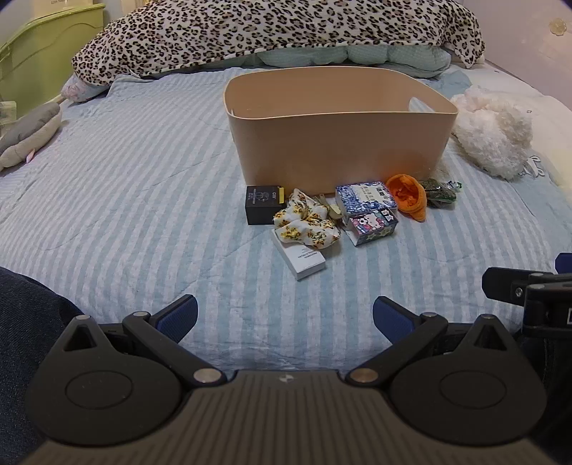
Q1. How far is pixel 197,188 from where the picture was taken?
a: 70 centimeters b: 34 centimeters
A1. b

Q2. I'm trying to figure out if pixel 421,411 or pixel 271,62 is closer to the camera. Which?
a: pixel 271,62 b: pixel 421,411
A2. b

Q3. How far off is pixel 124,376 from whoever took this picture?
a: 8 centimeters b: 4 centimeters c: 11 centimeters d: 5 centimeters
A3. d

Q4. Let me check the distance from pixel 421,411 to pixel 271,62.
a: 132 centimeters b: 67 centimeters c: 94 centimeters
A4. c

Q5. If you measured straight from pixel 197,188 to pixel 216,209 with a ruler, what would you get?
a: 4 centimeters b: 11 centimeters c: 5 centimeters d: 8 centimeters
A5. c

Q6. What's the distance from my viewpoint to pixel 220,228?
a: 30 centimeters b: 15 centimeters
A6. a

Q7. Along the viewing direction, how far away is pixel 216,209?
a: 32 centimeters b: 61 centimeters
A7. a

Q8. how far away is pixel 223,240 from pixel 124,376
a: 48 centimeters b: 24 centimeters
A8. b

